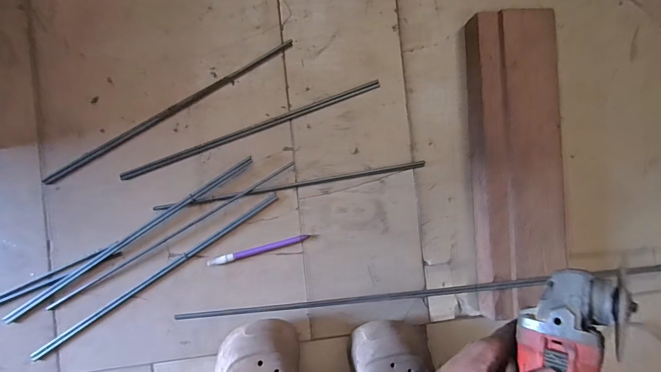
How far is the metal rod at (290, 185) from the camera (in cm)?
50.7
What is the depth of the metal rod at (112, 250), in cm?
48.1
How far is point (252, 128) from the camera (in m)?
0.50
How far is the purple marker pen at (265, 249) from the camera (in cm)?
50.0
